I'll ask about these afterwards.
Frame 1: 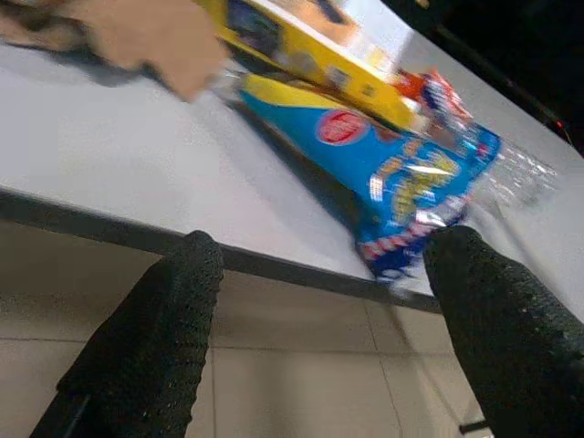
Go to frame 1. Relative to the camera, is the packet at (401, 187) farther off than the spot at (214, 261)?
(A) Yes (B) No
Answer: A
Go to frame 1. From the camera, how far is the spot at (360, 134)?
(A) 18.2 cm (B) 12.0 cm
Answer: A
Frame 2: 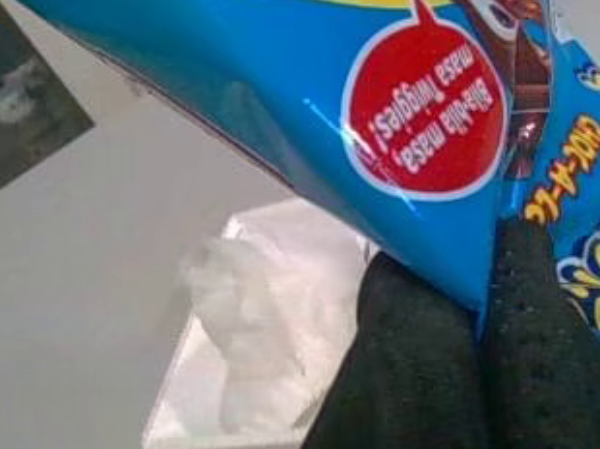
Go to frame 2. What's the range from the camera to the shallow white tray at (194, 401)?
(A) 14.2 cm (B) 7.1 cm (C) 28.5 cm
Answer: C
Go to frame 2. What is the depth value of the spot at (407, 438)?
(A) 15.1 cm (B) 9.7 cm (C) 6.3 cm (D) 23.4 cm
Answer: C
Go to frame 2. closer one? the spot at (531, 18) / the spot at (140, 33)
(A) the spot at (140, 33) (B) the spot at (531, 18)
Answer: A
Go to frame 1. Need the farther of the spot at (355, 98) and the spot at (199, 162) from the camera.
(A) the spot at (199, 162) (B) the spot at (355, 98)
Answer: B
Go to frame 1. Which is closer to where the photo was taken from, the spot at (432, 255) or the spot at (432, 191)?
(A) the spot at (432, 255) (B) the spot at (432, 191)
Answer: A
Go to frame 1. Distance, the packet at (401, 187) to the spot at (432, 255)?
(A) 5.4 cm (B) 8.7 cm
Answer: B
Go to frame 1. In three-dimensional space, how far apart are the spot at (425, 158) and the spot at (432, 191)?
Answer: 1.8 cm
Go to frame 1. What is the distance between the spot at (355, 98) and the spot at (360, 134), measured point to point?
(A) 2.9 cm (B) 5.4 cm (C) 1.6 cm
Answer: A
